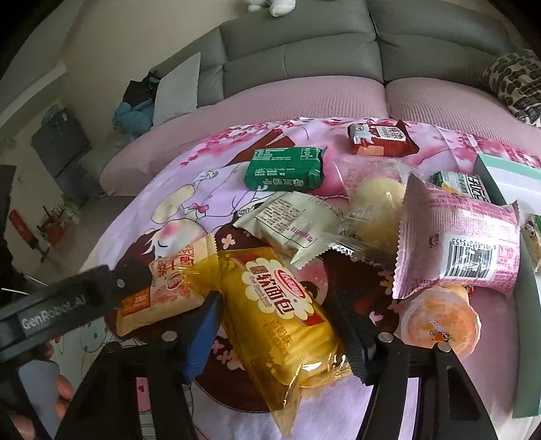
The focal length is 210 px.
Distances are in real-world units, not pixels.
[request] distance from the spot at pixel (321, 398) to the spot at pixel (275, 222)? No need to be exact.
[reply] 127 mm.
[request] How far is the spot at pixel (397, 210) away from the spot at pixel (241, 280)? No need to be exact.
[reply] 98 mm.
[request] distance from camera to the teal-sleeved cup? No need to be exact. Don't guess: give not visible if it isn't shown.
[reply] not visible
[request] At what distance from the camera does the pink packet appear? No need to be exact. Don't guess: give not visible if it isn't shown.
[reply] 69 mm.
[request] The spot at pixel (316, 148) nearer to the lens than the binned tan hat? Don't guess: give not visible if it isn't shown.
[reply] not visible
